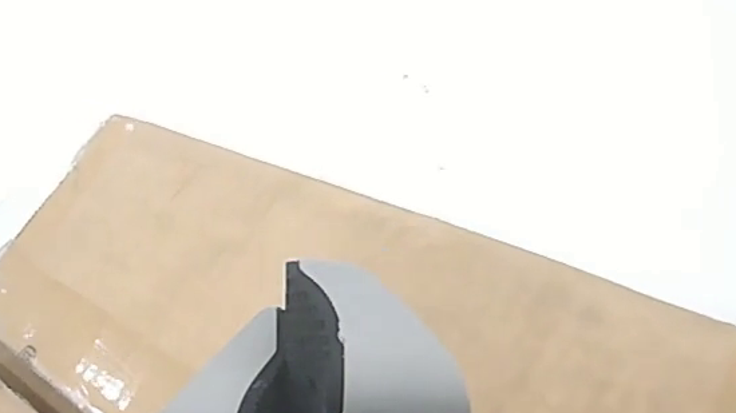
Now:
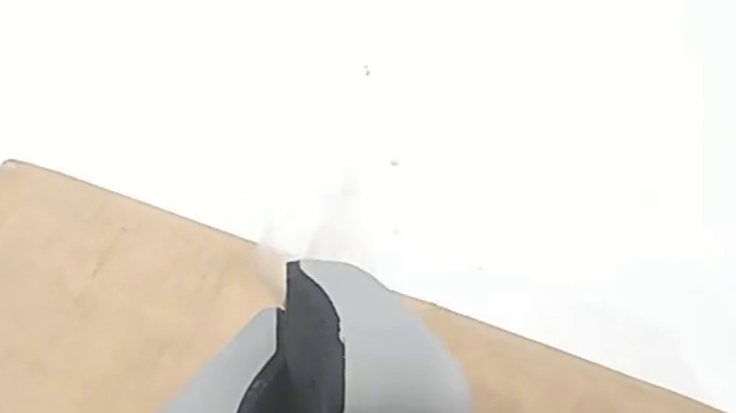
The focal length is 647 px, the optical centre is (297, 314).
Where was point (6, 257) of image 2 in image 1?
[106, 185]
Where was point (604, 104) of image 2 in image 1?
[631, 127]
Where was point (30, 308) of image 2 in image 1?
[120, 222]
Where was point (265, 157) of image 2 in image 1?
[328, 159]
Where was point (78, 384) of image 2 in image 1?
[151, 276]
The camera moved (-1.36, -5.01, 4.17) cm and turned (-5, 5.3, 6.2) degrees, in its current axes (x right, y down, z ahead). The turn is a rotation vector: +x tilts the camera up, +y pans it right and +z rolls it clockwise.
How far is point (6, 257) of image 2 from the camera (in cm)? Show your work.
Same point in image 1: (106, 185)
Lens distortion: small
Corrected for the turn = (106, 185) rotated by (5, -5.3, -6.2) degrees = (17, 146)
Disparity in y = 146 − 257 = -111 px
Pixels from centre = 146 − 314 = -168 px
Depth = (focal length × move down − pixels from centre × move ahead) / disparity = (647 × (-5.01) − (-168) × 4.17) / (-111) = (-3241.47 − (-700.56)) / (-111) = -2540.91 / (-111) = 22.9 cm
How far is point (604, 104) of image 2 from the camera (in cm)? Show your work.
Same point in image 1: (631, 127)
Lens distortion: too large to triangulate
Depth by eye ≈ 32.5 cm
